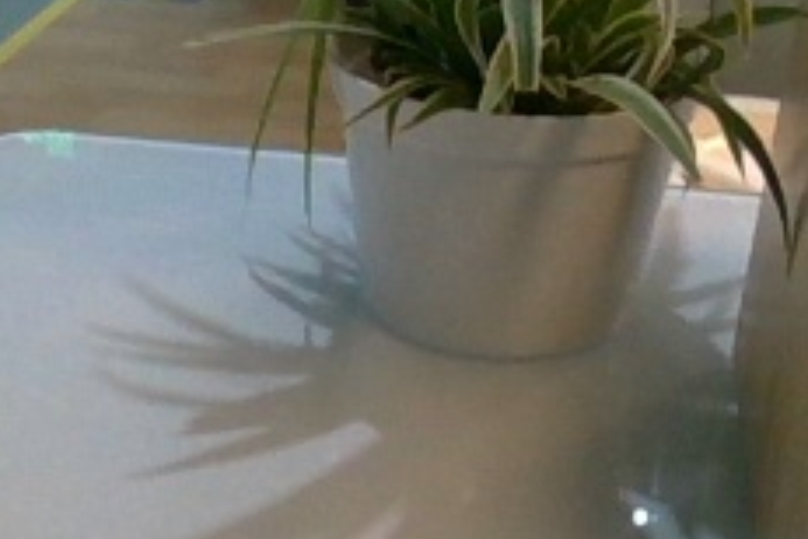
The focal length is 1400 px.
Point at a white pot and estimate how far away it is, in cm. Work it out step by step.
Position in the image: (505, 218)
Edges: (351, 197), (642, 255)
Apparent size = sqrt((642 - 351)^2 + (255 - 197)^2) = 297 px
True size ≈ 14.1 cm
Distance = focal length * true size / apparent size = 1400 * 14.1 / 297 = 66.5 cm
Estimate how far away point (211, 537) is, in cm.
56.3
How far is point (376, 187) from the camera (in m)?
0.66
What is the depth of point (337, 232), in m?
0.81
